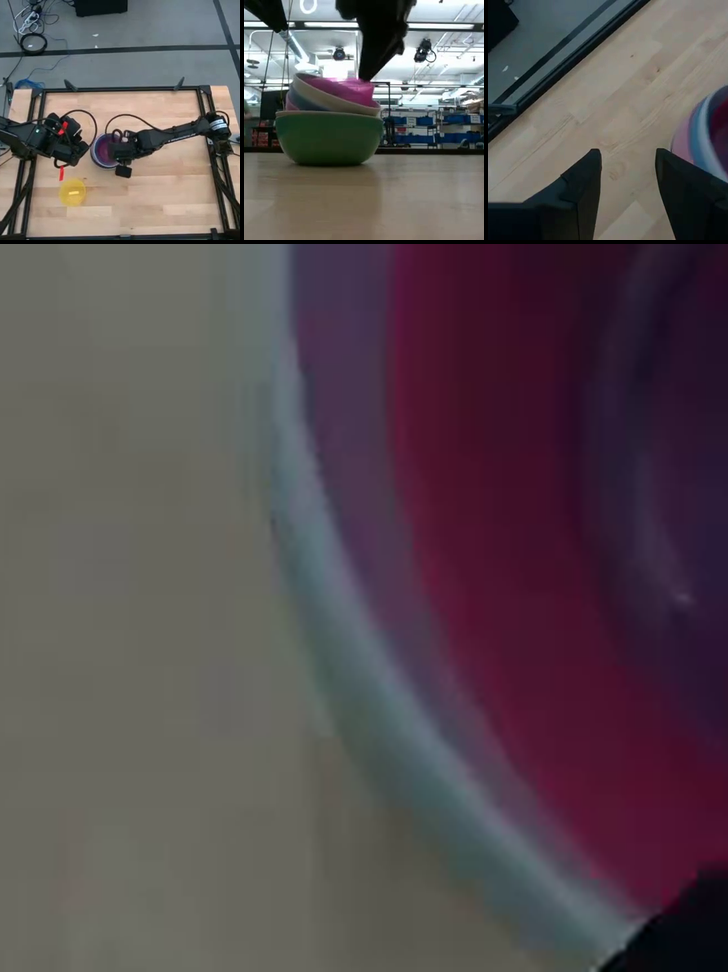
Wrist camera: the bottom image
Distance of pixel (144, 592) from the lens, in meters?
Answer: 0.25m or so.
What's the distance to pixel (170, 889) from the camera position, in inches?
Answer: I'd say 9in.
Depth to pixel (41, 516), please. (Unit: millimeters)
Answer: Depth: 251mm.
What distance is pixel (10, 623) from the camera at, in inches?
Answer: The depth is 10in.
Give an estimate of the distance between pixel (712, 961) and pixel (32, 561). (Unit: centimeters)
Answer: Around 18cm, point to point.
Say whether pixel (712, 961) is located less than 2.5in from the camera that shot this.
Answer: No.
